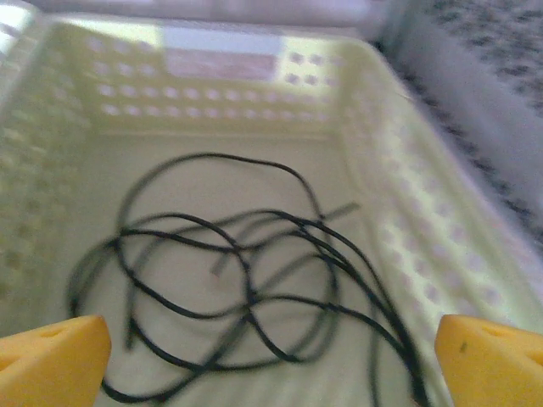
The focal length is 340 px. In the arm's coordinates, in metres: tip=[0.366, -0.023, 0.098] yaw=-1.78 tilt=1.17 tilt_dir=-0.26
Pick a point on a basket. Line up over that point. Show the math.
Basket: at (112, 97)
Where the gripper would land: (251, 399)
Gap right in the picture: about -0.107 m
Gap up in the picture: about 0.177 m
Picture right, in the arm's axes = (cos(yaw), sin(yaw)) = (cos(-1.78), sin(-1.78)) = (-0.208, -0.978)
Picture up, in the arm's axes = (-sin(yaw), cos(yaw)) = (0.978, -0.208)
Move = gap right * picture right + gap up * picture up = -0.107 * (-0.208, -0.978) + 0.177 * (0.978, -0.208) = (0.195, 0.068) m
Target = tip + move = (0.366, -0.023) + (0.195, 0.068) = (0.561, 0.045) m
Length of the move = sqrt(0.195^2 + 0.068^2) = 0.207 m
Lined up already (within 0.02 m)? 0.207 >= 0.02, so no
